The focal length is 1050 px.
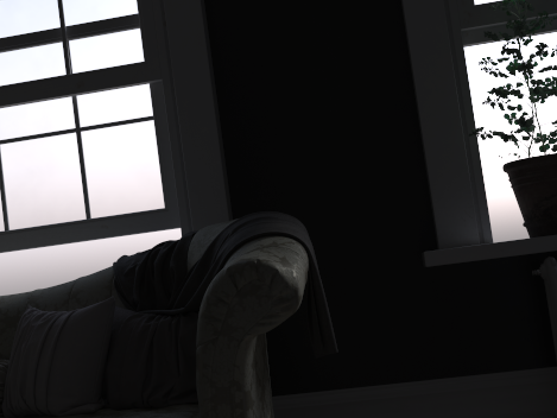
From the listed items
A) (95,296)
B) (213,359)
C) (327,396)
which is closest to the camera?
(213,359)

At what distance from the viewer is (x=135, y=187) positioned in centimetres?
512

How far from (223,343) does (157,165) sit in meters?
1.90

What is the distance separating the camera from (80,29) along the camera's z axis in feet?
16.9

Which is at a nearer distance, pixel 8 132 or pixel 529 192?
pixel 529 192

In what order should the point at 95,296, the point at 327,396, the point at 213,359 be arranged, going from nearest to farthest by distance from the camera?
the point at 213,359, the point at 95,296, the point at 327,396

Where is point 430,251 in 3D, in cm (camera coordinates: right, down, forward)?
(66, 18, 470)

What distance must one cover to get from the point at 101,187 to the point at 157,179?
0.93 feet

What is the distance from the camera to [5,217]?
17.0ft

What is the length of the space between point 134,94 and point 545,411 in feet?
7.94

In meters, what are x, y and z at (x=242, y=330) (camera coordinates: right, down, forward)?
(-0.12, 0.39, 3.37)

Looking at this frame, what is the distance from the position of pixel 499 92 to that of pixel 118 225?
1.87 meters

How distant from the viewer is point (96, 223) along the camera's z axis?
510cm

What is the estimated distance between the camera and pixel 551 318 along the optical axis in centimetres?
473

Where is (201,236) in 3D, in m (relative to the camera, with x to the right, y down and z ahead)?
(-0.32, 0.11, 4.28)

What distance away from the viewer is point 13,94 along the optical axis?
5.13 m

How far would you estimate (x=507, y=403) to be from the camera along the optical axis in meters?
4.89

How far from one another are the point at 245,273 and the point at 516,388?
79.6 inches

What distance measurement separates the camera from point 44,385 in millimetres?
3989

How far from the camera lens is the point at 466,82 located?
4.91 m

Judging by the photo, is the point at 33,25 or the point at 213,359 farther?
the point at 33,25

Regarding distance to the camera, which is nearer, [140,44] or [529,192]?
[529,192]

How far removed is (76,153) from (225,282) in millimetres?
2024
